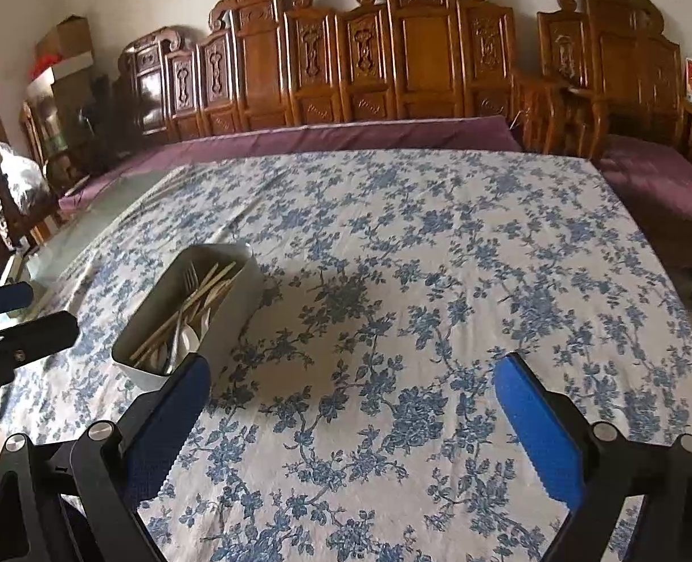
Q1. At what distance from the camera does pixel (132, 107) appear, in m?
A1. It's 1.524 meters away.

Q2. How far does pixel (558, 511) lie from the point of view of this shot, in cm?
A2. Around 19.5 centimeters.

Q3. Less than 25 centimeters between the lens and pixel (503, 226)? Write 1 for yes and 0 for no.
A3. 0

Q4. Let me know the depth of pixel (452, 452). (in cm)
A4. 25.8 centimeters, roughly.

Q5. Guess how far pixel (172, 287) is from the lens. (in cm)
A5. The depth is 42.5 centimeters.

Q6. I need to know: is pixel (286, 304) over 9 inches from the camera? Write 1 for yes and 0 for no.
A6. 1

